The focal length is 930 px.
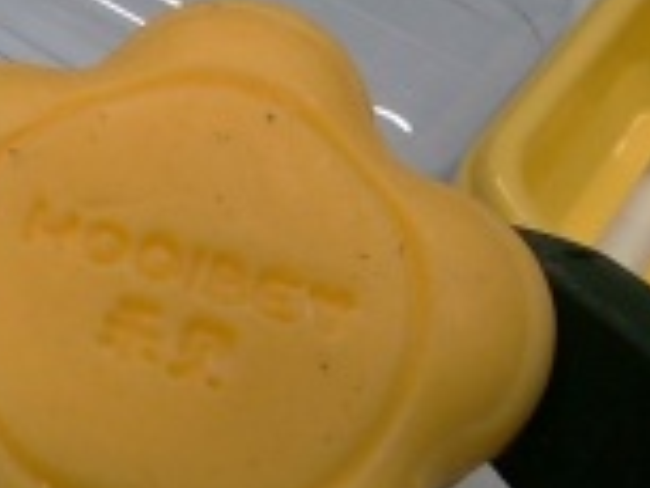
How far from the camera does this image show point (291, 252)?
0.216 feet

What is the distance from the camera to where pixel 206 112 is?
0.067 m

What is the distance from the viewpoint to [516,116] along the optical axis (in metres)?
0.172

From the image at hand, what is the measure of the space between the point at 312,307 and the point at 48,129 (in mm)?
23

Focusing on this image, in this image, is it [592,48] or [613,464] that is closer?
[613,464]

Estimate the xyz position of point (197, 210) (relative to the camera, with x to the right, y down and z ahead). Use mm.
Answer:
(-9, -2, 65)

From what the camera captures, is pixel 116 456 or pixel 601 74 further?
pixel 601 74

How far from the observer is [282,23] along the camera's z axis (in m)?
0.077

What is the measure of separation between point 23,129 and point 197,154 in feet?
0.044

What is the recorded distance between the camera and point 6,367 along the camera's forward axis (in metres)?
0.061

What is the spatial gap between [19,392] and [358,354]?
23 millimetres

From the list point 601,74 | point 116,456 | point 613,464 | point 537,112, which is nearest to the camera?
point 116,456

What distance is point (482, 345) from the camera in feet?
0.232

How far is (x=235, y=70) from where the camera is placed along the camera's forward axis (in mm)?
71

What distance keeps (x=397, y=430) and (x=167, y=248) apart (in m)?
0.020

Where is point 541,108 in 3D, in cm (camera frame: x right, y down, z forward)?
(3.6, -2.3, 17.4)

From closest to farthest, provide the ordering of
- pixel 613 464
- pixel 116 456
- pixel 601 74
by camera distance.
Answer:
pixel 116 456
pixel 613 464
pixel 601 74

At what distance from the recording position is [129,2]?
224mm

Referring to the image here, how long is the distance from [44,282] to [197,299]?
1.1 cm

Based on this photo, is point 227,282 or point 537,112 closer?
point 227,282

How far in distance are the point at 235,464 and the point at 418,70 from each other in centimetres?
17.5

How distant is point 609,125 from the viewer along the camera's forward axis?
208 mm

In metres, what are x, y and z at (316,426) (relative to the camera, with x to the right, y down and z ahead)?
(-0.001, 0.012, 0.064)
